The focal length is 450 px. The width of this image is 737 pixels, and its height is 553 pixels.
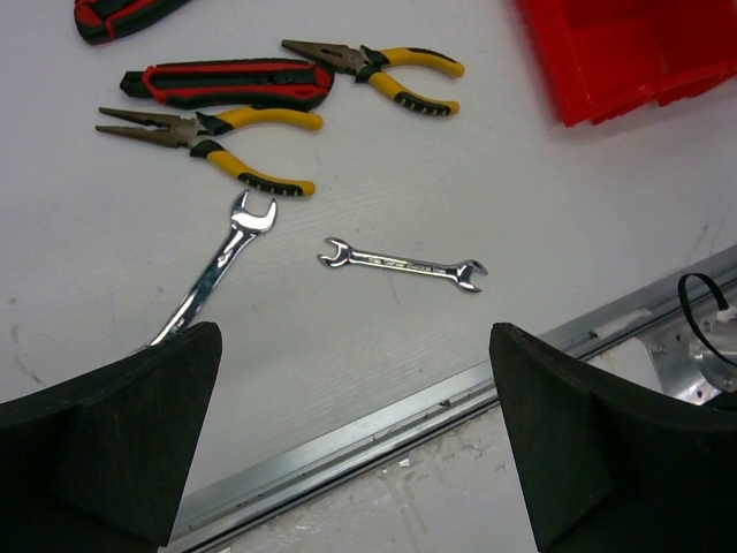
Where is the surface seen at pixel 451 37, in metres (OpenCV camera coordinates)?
(0.076, -0.231, 0.421)

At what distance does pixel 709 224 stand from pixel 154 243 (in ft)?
1.828

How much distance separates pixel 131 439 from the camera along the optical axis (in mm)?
96

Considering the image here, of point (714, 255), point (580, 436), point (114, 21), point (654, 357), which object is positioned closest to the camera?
point (580, 436)

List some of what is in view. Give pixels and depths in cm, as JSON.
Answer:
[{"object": "metal rail", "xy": [380, 421], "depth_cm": 36.0}, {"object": "small wrench", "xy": [403, 264], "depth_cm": 38.0}, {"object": "larger wrench", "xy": [219, 265], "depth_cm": 33.6}]

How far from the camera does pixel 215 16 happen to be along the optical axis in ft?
1.172

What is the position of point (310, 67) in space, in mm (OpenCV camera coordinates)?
(-49, -173, 360)

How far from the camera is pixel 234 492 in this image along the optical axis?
1.061 ft

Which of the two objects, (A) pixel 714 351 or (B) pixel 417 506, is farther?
(A) pixel 714 351

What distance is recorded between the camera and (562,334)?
419 mm

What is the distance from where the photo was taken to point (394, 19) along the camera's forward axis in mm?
405

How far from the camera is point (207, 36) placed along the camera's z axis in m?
0.353

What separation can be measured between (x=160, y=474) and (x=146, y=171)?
280 mm

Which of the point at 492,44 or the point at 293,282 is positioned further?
the point at 492,44

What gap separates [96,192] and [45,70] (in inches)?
3.70

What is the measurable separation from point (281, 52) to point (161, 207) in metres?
0.163

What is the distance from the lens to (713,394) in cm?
43.8

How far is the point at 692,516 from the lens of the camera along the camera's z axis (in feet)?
0.197
